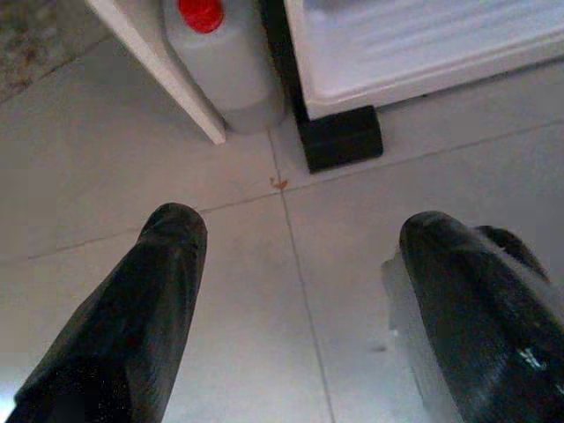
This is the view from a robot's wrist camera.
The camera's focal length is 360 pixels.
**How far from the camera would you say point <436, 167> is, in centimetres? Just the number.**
50.8

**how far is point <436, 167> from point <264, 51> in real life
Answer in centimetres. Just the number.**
28.8

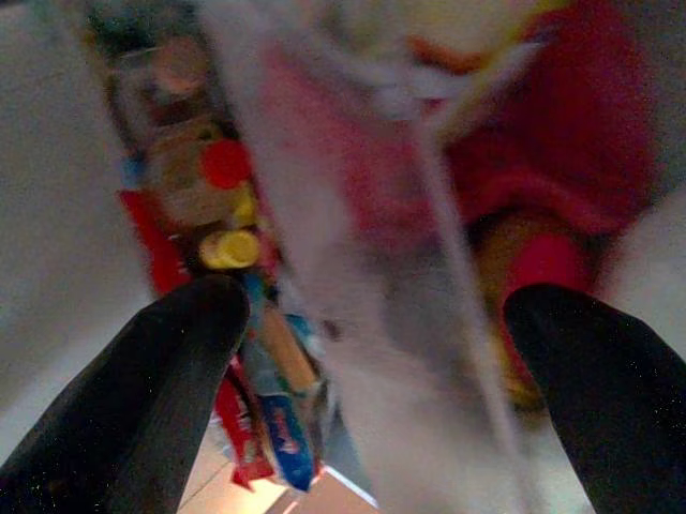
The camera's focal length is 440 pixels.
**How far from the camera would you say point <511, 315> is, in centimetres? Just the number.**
10.0

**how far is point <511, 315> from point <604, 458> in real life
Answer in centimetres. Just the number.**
3.6

